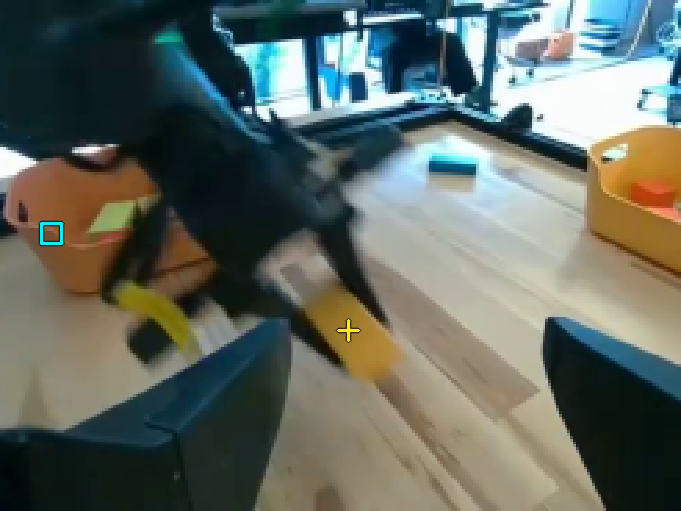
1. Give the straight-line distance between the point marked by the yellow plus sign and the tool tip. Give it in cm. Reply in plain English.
The point marked by the yellow plus sign sits 15.8 cm from the gripper's fingertips.
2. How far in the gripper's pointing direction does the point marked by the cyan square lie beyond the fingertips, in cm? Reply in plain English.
The axial distance from the jaws to the point marked by the cyan square is 23.4 cm.
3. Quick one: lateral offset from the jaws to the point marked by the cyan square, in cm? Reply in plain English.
Relative to the jaws, the side-to-side position of the point marked by the cyan square is 25.9 cm to the left.
